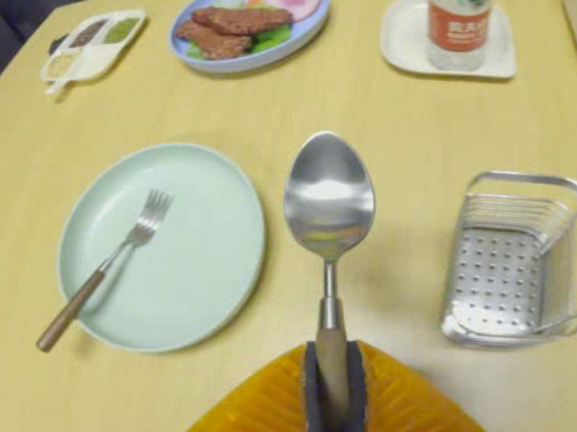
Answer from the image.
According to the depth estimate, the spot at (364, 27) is 44.4 centimeters from the camera.
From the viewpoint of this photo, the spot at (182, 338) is 31.0 centimeters away.
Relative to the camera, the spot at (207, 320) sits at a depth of 31.5 centimeters.
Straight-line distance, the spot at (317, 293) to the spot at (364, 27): 34.7 centimeters.
